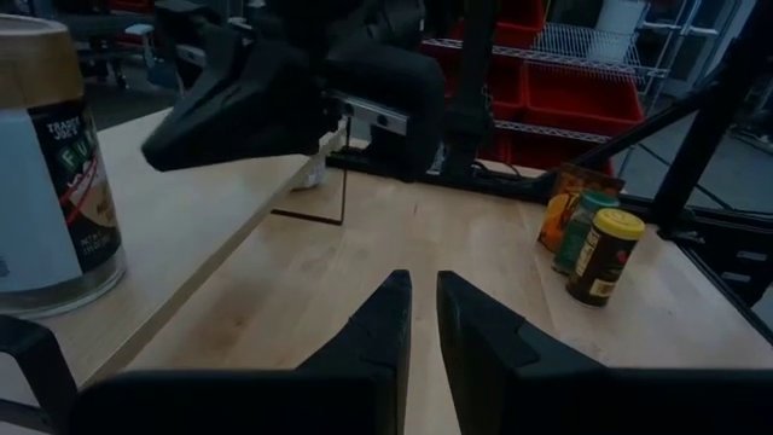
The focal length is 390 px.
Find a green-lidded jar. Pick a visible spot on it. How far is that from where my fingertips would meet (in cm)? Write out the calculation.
Where the fingertips would meet: pixel (425, 289), depth ≈ 11.0 cm
Green-lidded jar: pixel (594, 199), depth ≈ 47.1 cm
Forward = object depth − fingertip depth = 47.1 − 11.0 = 36.1 cm
Right of the fingertips ≈ 23.9 cm
Down from the fingertips ≈ -4.5 cm
Distance = √(forward² + right² + down²) = √(36.1² + 23.9² + (-4.5)²) = 43.5 cm
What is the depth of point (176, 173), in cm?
31.0
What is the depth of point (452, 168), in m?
0.712
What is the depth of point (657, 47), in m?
2.279
